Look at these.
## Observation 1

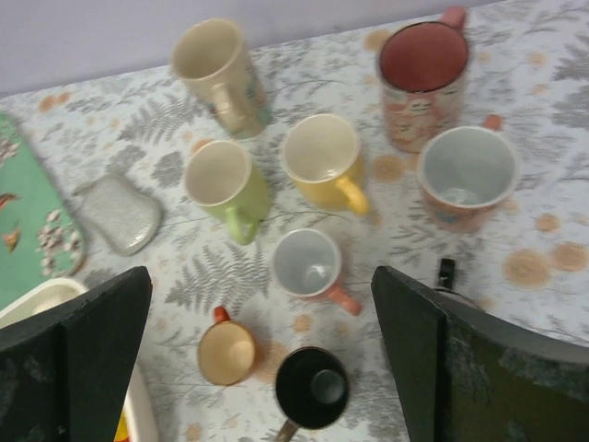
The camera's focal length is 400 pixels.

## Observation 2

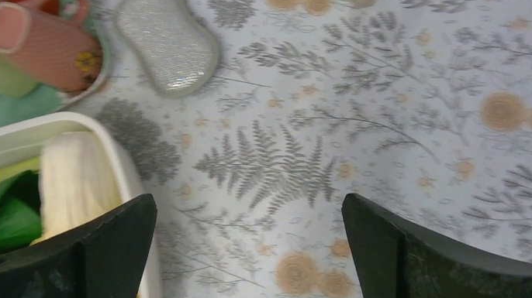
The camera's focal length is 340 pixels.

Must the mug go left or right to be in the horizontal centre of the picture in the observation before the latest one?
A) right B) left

B) left

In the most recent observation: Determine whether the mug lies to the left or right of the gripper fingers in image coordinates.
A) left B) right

A) left

